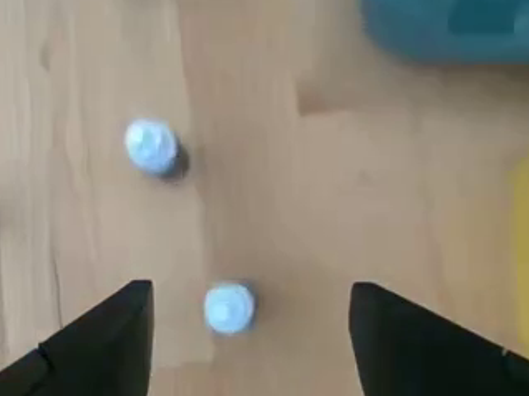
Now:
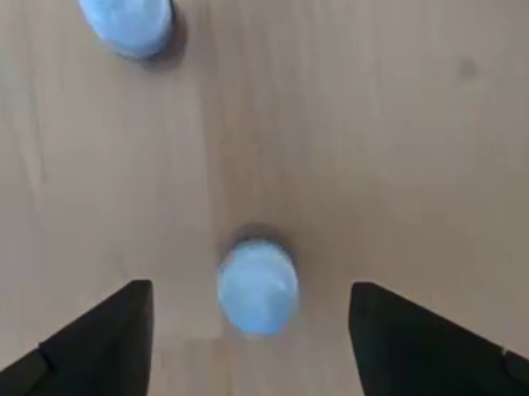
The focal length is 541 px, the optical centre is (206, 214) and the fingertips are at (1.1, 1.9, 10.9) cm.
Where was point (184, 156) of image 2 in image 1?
[187, 238]
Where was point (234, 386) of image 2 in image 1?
out of view
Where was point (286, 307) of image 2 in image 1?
[258, 336]
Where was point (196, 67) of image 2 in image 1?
[196, 182]
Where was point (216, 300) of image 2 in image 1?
[209, 334]
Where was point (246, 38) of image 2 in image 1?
[225, 165]
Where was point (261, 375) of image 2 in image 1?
[242, 387]
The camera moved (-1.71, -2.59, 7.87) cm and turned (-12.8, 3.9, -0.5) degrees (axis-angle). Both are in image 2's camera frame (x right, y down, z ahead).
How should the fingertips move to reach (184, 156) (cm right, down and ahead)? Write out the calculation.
Match in image 1: (187, 238)
Lens distortion: small
Corrected for the turn = (187, 238) rotated by (12.8, -3.9, 0.5) degrees = (150, 116)
Disparity in y = 116 - 156 = -40 px
Pixels from centre = 116 - 214 = -98 px
Depth = (focal length × move down - pixels from centre × move ahead) / disparity = (541 × (-2.59) - (-98) × 7.87) / (-40) = (-1401.19 - (-771.26)) / (-40) = -629.93 / (-40) = 15.7 cm
Right of the camera = (x - centre x) × depth / focal length = (184 - 206) × 15.7 / 541 = -0.6 cm
Down from the camera = (y - centre y) × depth / focal length = (156 - 214) × 15.7 / 541 = -1.7 cm
Offset = (right, down, depth) - fingertips = (-0.6, -1.7, 15.7) - (1.1, 1.9, 10.9) = (-1.7, -3.6, 4.8) cm
Between the fingers? no
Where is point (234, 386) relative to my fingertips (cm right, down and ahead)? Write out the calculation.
Match in image 1: out of view, so can't triangulate
Depth ≈ 15.6 cm
Right of the camera = (x - centre x) × depth / focal length = (234 - 206) × 15.6 / 541 = 0.8 cm
Down from the camera = (y - centre y) × depth / focal length = (386 - 214) × 15.6 / 541 = 5.0 cm
Offset = (right, down, depth) - fingertips = (0.8, 5.0, 15.6) - (1.1, 1.9, 10.9) = (-0.3, 3.1, 4.7) cm
Between the fingers? no
